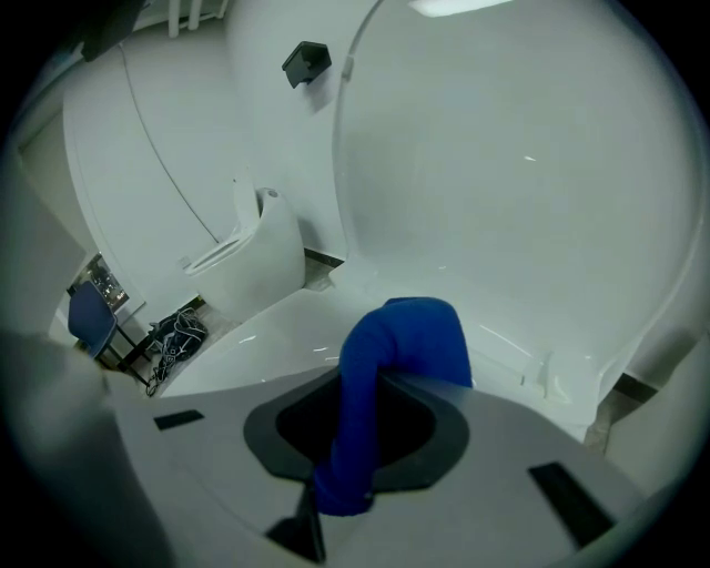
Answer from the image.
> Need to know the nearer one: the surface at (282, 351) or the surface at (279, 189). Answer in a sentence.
The surface at (282, 351) is closest.
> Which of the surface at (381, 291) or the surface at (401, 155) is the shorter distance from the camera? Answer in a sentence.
The nearer one is the surface at (401, 155).
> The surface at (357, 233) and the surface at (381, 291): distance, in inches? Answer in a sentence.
My estimate is 3.5 inches.
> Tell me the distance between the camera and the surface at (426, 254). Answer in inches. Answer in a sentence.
That's 6.5 inches.
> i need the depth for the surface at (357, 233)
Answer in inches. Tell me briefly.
8.9 inches from the camera.
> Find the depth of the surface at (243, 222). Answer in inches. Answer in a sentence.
The depth is 32.4 inches.
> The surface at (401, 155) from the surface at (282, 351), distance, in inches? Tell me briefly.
Looks like 9.6 inches.
